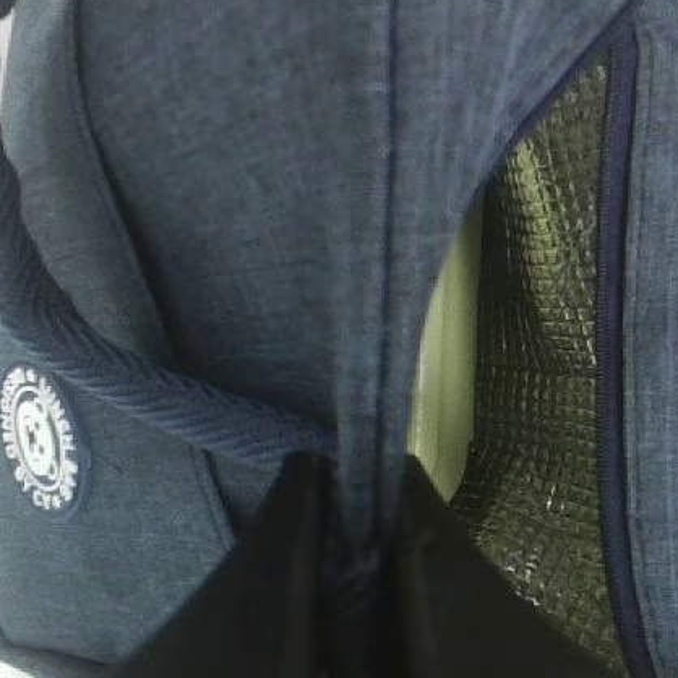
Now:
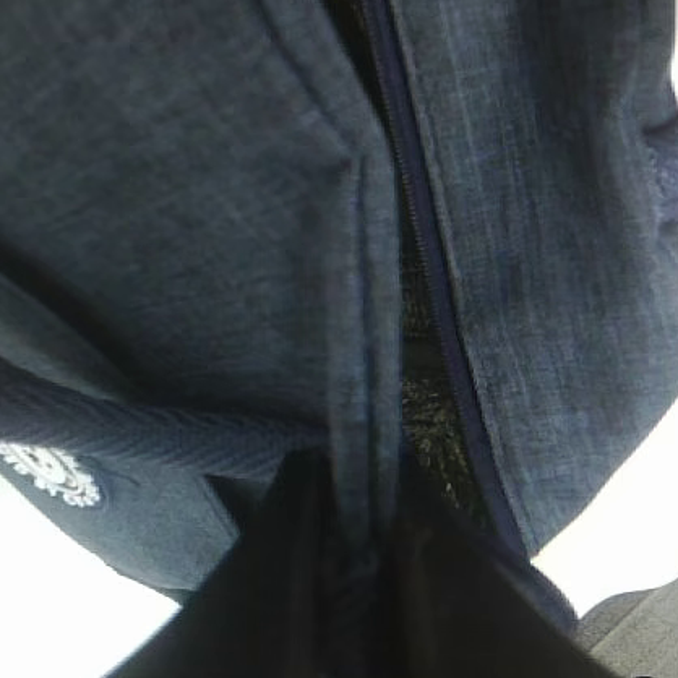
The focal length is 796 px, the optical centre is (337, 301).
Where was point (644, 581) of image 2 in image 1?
out of view
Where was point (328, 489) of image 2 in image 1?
on the gripper
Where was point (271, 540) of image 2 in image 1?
on the gripper
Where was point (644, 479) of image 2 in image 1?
out of view
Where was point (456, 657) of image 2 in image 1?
on the gripper
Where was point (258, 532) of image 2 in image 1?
on the gripper
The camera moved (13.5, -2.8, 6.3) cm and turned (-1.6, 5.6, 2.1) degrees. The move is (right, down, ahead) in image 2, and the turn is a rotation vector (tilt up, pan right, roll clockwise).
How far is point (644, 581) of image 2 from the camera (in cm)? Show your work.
Match in image 1: out of view, so can't triangulate
Depth by eye ≈ 40.0 cm
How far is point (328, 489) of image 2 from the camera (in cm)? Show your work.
Match in image 1: it moves with the camera, so can't triangulate
Depth by eye ≈ 10.5 cm
